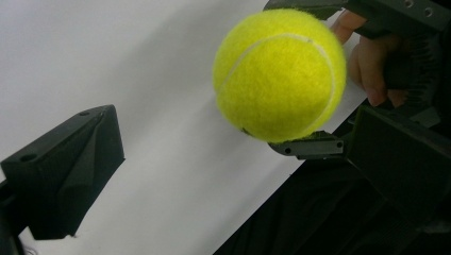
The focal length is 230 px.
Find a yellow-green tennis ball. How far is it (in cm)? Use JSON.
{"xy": [279, 66], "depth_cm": 9.3}
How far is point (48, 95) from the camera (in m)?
0.167
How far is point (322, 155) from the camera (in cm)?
12.7
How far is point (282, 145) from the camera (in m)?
0.123
